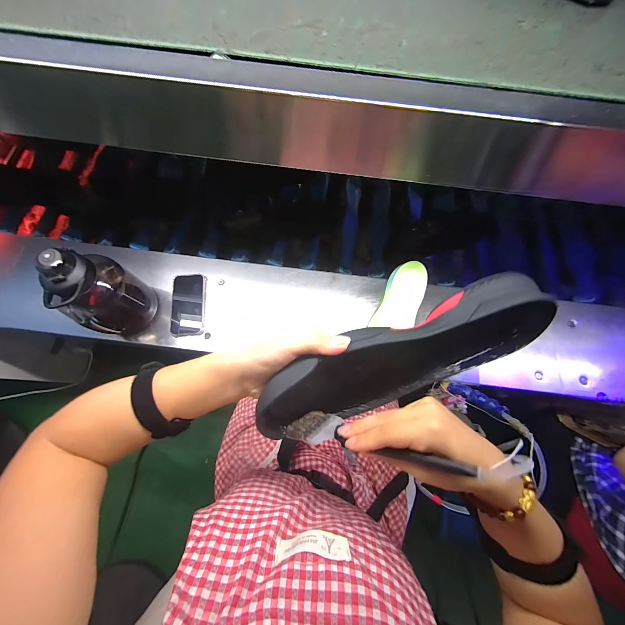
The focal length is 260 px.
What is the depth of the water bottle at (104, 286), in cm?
53.1
